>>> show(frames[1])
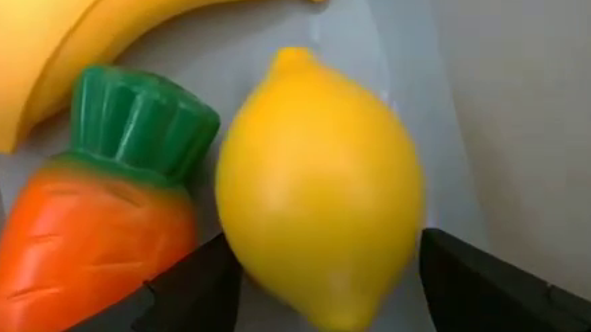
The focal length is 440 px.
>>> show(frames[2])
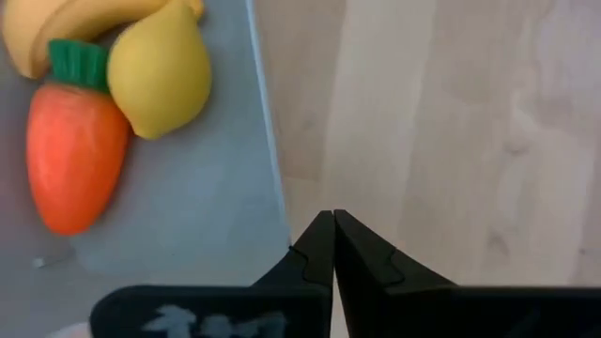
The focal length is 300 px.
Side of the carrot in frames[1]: left.
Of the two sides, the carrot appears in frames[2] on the left.
